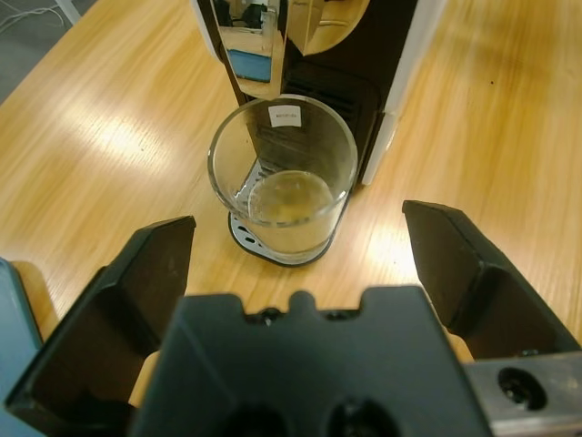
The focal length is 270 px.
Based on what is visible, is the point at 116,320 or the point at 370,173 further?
the point at 370,173

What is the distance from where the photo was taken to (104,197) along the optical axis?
251 mm

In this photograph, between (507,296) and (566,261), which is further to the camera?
(566,261)

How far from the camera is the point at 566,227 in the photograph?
222mm

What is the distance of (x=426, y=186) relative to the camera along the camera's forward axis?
0.788ft

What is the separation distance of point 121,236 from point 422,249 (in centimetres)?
24.4

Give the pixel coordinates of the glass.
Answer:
[283, 177]

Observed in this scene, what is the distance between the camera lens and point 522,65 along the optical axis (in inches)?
10.93

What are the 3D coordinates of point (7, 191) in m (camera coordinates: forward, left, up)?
(0.258, 0.286, 0.044)

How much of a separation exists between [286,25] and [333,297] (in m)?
0.175

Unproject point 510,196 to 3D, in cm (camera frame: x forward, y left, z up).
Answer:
(23.3, -18.6, 3.5)

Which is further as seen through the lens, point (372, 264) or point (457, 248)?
point (372, 264)

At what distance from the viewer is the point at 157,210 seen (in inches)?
9.61

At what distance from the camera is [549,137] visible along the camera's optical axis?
0.250 meters

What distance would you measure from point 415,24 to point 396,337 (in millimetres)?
105

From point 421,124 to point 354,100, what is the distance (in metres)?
0.162

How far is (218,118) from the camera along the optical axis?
0.273 meters

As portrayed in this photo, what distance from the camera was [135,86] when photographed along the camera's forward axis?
291mm

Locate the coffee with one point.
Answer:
[291,198]
